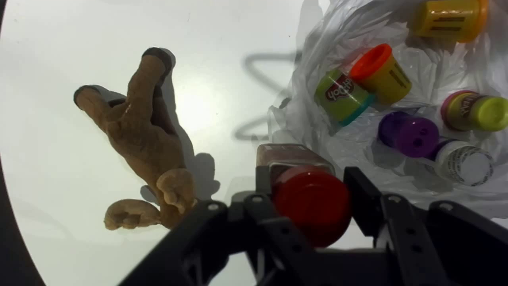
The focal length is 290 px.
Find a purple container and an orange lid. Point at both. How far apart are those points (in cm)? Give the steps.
Purple container: at (408, 132), depth ≈ 31.5 cm
Orange lid: at (371, 62), depth ≈ 32.4 cm
Gap across the image ≈ 8.7 cm
Depth gap = 32.4 − 31.5 = 0.9 cm
Total distance = √(gap across the image² + depth gap²) = √(8.7² + 0.9²) = 8.7 cm
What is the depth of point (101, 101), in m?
0.323
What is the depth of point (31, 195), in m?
0.393
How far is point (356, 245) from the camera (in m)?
0.404
